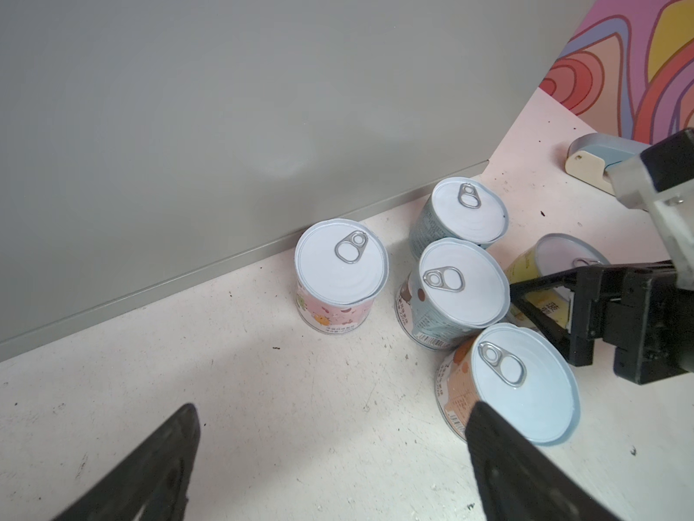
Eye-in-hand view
1. How far into the scene is the pink can at (339, 274), counting from the camera? Measure in metres. Roughly is fine. Digits only.
0.22
2. What is the distance between the camera and the blue can at (460, 211)? Measure in metres. Roughly is fine. Digits only.
0.28
3. How much more distant than the orange can at (521, 383) is the spot at pixel (389, 399)? Measure in metres. Roughly is fine. Digits only.
0.04
4. Please report the distance between the lens and the yellow can at (558, 252). Measure in metres. Roughly is fine. Digits only.
0.27
5. What's the range from the camera to the spot at pixel (183, 130)? Measure in metres. Roughly is fine. Digits only.
0.15
6. Straight-line distance, the pink can at (339, 274) to the spot at pixel (443, 337)? Measure in metres. Roughly is fine. Digits only.
0.10
7. At what distance from the camera does the spot at pixel (464, 46) appear? Measure in metres. Roughly is fine. Digits only.
0.21
